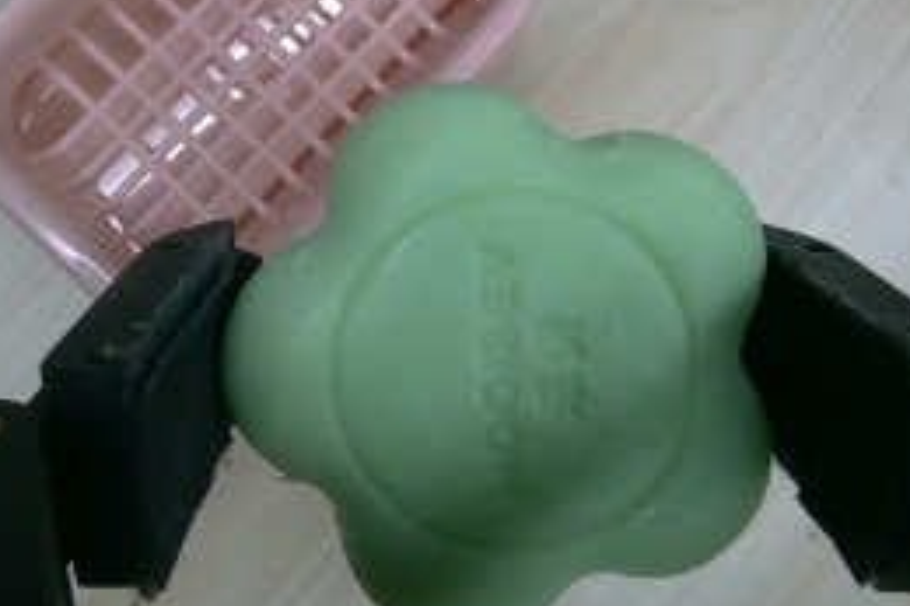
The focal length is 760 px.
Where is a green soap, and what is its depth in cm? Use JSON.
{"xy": [484, 376], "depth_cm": 7.8}
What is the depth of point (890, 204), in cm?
19.9
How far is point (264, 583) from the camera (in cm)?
18.4
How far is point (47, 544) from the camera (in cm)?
5.4
